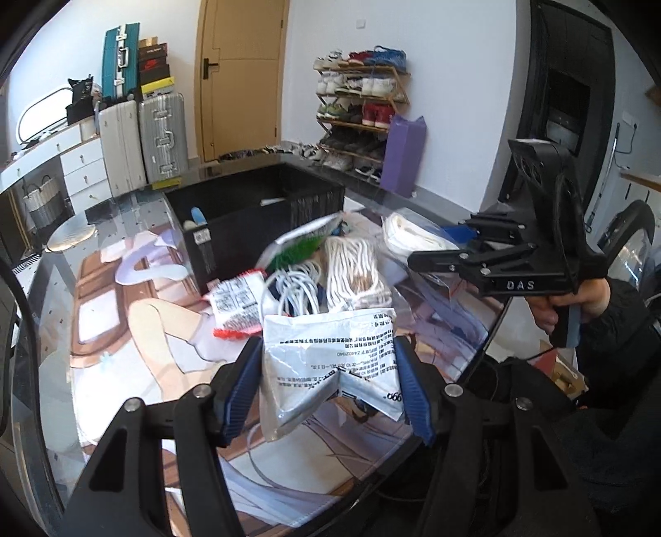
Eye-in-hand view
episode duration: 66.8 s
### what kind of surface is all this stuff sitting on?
It's on a shiny, see-through tabletop with a printed illustration on it.

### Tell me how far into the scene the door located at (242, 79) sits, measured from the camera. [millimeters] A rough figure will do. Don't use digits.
one thousand seven hundred eighty-eight millimetres

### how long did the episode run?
The episode ran for 66.8 s.

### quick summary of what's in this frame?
A gripper holds a clear and white printed packet over a table with bundled white cables and a black box, while a person on the right holds a second black gripper device.

